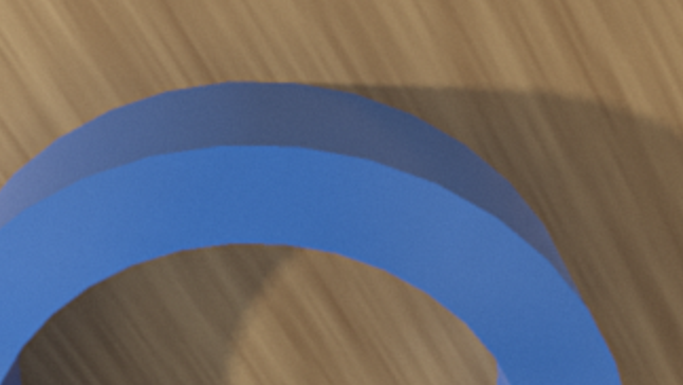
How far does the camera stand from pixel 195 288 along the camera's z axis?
0.554 ft

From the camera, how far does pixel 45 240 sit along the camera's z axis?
137 millimetres

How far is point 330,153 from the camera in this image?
0.135 meters

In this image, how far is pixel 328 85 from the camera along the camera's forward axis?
0.514ft

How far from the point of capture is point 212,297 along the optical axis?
0.557ft

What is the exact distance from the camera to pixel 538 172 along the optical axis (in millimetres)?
164

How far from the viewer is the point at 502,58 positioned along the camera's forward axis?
0.157m

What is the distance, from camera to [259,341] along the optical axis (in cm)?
17.3
